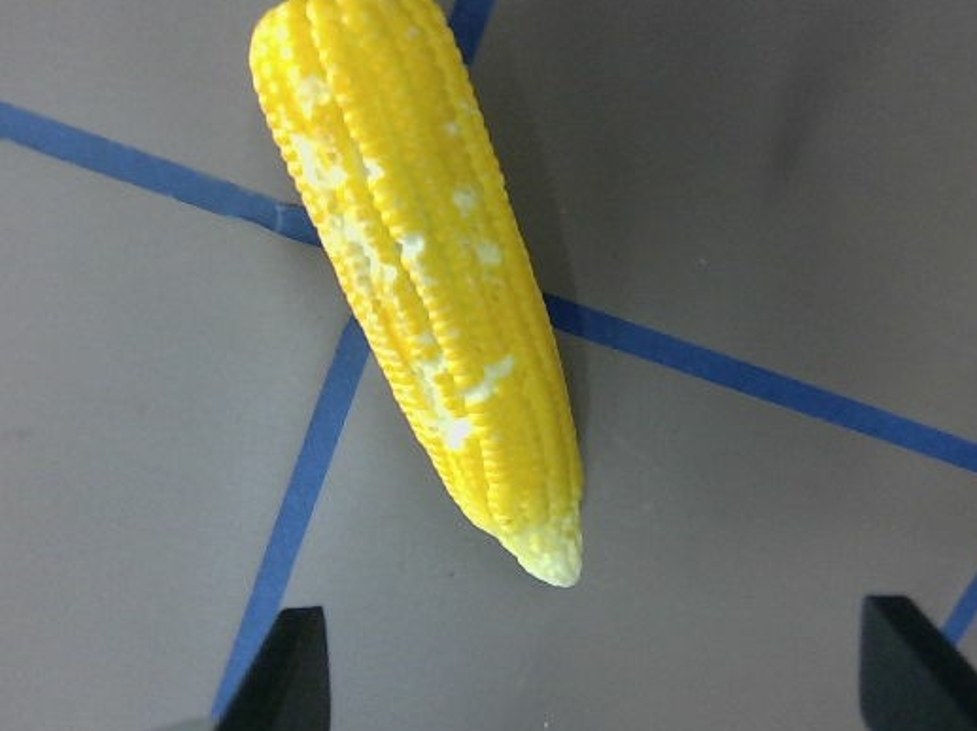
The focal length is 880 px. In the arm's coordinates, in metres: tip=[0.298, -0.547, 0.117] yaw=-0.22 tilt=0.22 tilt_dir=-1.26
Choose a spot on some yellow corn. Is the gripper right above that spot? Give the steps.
Yellow corn: pixel (359, 78)
Spot straight below the gripper: (533, 435)
Offset right in the image ≈ -0.038 m
Offset up in the image ≈ 0.094 m
Image right, in the arm's axes = (cos(yaw), sin(yaw)) = (cos(-0.22), sin(-0.22)) = (0.976, -0.218)
Image up, in the arm's axes = (-sin(yaw), cos(yaw)) = (0.218, 0.976)
Move = offset right × image right + offset up × image up = -0.038 × (0.976, -0.218) + 0.094 × (0.218, 0.976) = (-0.017, 0.100) m
Target = tip + move = (0.298, -0.547) + (-0.017, 0.100) = (0.281, -0.447) m
Distance to move = √((-0.017)² + 0.100²) = 0.101 m
Lined up (within 0.02 m)? 0.101 ≥ 0.02, so no
